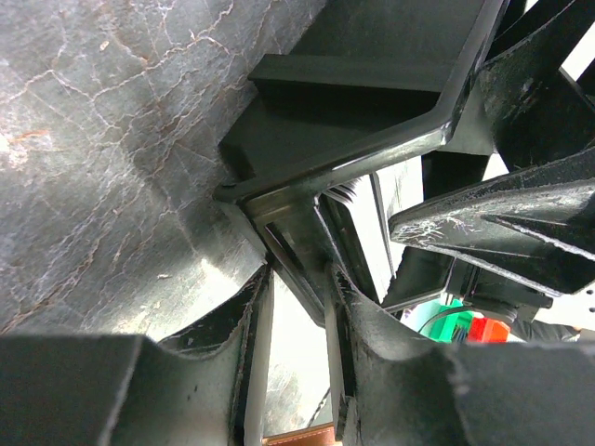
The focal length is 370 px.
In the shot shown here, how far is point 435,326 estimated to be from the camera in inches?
32.74

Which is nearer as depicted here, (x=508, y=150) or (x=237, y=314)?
(x=237, y=314)

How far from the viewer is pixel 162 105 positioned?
111 millimetres

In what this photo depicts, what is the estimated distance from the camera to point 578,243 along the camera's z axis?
0.133 meters

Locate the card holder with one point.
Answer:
(297, 437)

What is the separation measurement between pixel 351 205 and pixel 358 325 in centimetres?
4.8

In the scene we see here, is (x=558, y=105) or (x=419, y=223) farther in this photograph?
(x=558, y=105)

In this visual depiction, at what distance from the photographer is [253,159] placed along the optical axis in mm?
125

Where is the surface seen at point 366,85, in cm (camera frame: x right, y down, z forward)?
(2.0, -4.4, 11.6)

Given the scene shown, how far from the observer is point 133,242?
114 millimetres

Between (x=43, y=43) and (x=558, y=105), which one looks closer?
(x=43, y=43)

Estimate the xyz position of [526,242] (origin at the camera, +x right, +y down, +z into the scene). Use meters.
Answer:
(0.090, 0.007, 0.145)

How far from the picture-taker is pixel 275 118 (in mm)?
132

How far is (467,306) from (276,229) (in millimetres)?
362

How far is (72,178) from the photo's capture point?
9.4 centimetres

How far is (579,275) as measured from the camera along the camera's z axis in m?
0.144

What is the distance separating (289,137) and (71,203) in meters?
0.068
